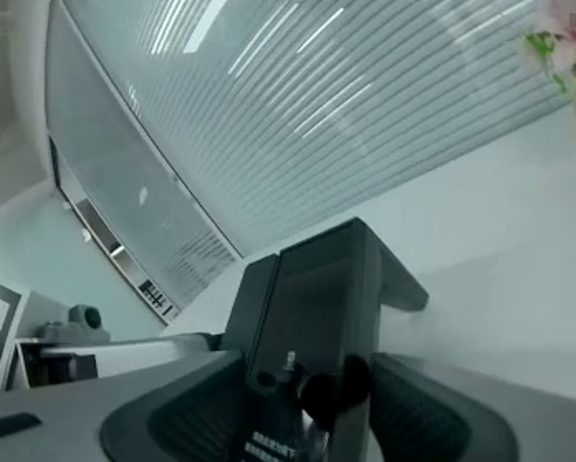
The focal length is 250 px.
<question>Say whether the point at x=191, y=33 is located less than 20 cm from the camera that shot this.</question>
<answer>no</answer>
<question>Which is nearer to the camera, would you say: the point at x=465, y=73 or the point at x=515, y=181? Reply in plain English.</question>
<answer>The point at x=515, y=181, by the look of it.</answer>
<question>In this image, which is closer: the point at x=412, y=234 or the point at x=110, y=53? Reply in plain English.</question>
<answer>the point at x=412, y=234</answer>
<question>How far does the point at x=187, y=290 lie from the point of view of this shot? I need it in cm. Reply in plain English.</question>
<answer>126.2 cm from the camera.</answer>
